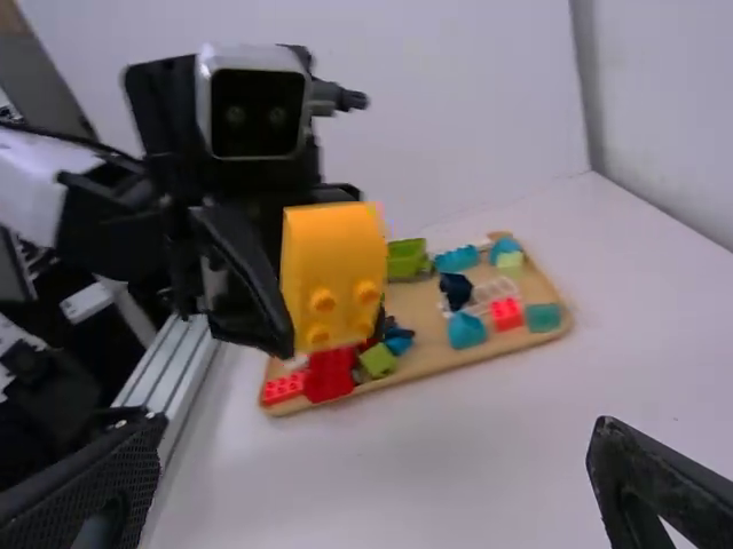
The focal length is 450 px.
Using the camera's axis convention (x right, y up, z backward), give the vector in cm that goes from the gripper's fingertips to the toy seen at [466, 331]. [10.9, -2.2, -40.5]
